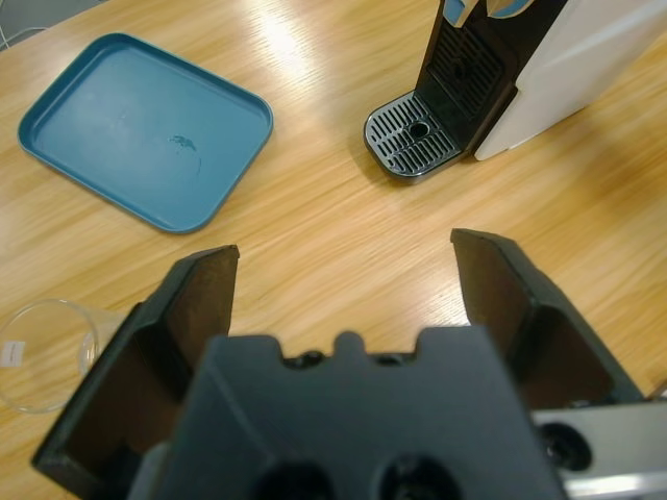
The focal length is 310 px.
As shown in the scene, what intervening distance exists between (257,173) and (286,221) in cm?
6.0

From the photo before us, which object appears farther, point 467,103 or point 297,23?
point 297,23

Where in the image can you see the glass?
(42,353)

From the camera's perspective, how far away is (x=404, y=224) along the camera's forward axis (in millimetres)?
307

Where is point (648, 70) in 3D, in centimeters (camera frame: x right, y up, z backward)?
(37.7, 24.4, -35.9)

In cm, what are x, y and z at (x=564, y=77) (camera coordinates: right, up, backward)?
(17.2, 14.8, -23.4)

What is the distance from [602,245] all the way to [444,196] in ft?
0.535

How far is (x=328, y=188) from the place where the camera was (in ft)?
1.031

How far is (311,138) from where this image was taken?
0.326 m

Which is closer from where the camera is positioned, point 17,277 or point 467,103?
point 467,103

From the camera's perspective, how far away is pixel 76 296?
28.4 cm

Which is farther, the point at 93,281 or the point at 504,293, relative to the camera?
the point at 93,281

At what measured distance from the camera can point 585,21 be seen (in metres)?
0.177

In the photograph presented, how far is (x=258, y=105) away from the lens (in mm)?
327

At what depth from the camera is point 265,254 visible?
297mm

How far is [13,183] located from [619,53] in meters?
0.578

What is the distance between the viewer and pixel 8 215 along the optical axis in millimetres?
299

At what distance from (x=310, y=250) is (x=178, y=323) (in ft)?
0.732
